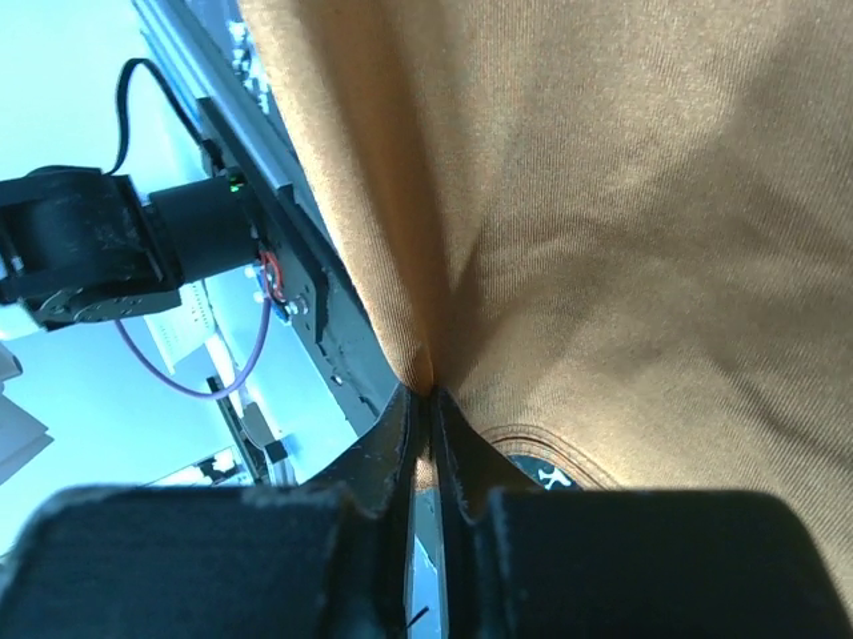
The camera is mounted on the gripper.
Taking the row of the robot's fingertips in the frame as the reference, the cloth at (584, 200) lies above it.
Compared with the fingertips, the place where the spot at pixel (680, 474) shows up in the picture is lower.
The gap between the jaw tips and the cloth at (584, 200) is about 0.070 m.
